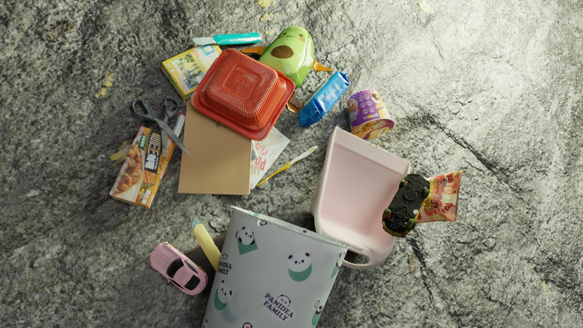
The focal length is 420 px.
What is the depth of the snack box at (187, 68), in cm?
93.3
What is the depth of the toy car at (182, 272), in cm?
78.9
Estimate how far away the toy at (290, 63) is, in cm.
99.0
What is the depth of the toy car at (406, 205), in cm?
92.5
